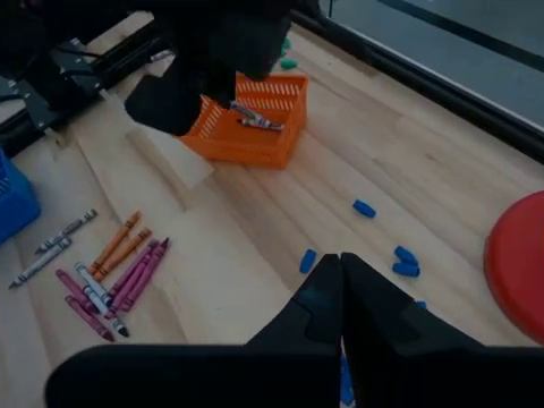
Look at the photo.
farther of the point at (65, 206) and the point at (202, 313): The point at (65, 206).
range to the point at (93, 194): 53 cm.
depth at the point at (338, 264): 10 cm.
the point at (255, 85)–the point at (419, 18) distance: 174 cm.
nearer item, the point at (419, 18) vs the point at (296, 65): The point at (296, 65).
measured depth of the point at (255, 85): 48 cm.
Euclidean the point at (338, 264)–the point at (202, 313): 32 cm.
